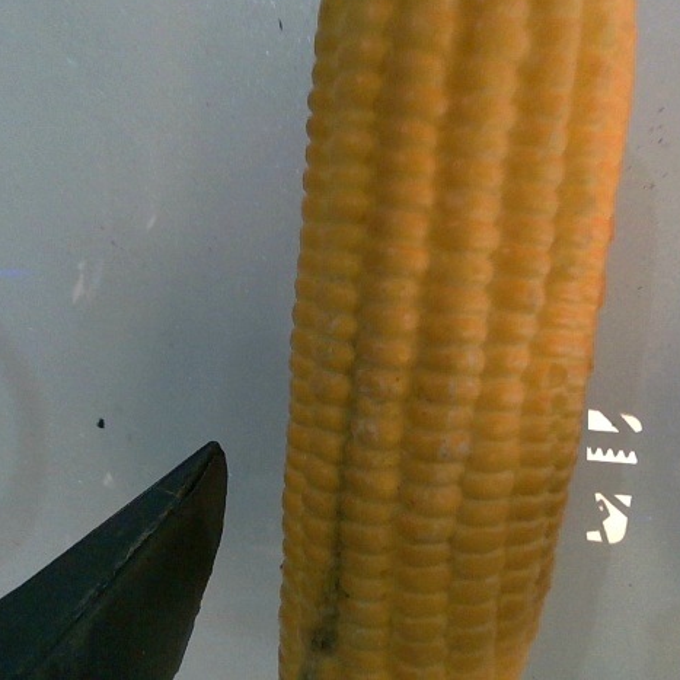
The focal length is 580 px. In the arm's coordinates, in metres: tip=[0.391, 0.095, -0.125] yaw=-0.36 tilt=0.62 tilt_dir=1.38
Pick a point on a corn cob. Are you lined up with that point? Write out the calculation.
Corn cob: at (447, 273)
Where the gripper would land if it went straight down: (462, 467)
Offset right in the picture ~ -0.001 m
Offset up in the picture ~ 0.028 m
Picture right, in the arm's axes = (cos(yaw), sin(yaw)) = (cos(-0.36), sin(-0.36)) = (0.936, -0.352)
Picture up, in the arm's axes = (-sin(yaw), cos(yaw)) = (0.352, 0.936)
Move = offset right * picture right + offset up * picture up = -0.001 * (0.936, -0.352) + 0.028 * (0.352, 0.936) = (0.009, 0.027) m
Target = tip + move = (0.391, 0.095) + (0.009, 0.027) = (0.400, 0.122) m
Distance to move = sqrt(0.009**2 + 0.027**2) = 0.028 m
Lined up (within 0.02 m)? 0.028 >= 0.02, so no
